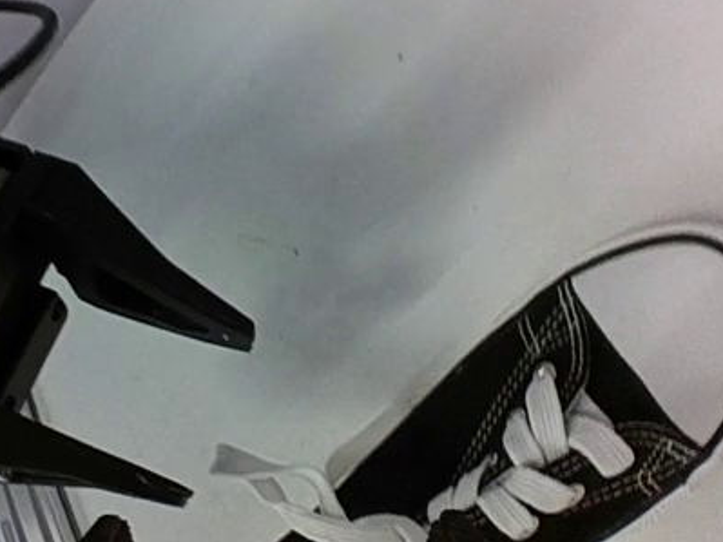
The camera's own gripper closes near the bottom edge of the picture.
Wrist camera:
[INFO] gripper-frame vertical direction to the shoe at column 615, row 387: down
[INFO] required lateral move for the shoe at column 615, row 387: right
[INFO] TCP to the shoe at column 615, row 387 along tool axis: 0.06 metres
